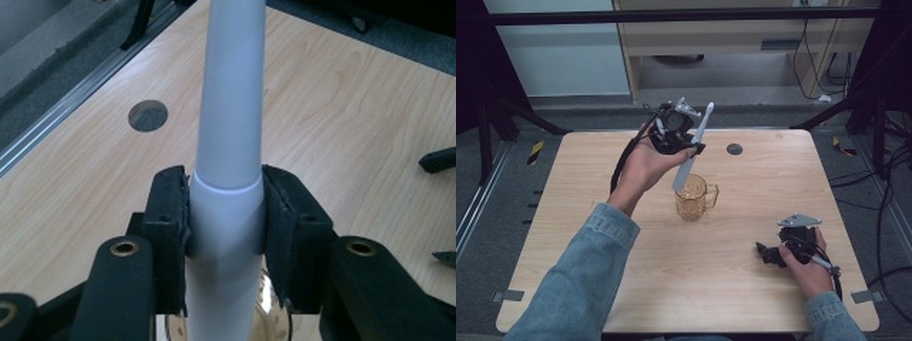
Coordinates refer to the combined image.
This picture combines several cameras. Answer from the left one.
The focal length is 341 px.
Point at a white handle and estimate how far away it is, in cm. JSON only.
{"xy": [229, 214], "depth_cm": 9.0}
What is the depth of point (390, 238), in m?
0.314
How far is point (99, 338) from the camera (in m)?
0.051
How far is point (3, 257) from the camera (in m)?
0.346
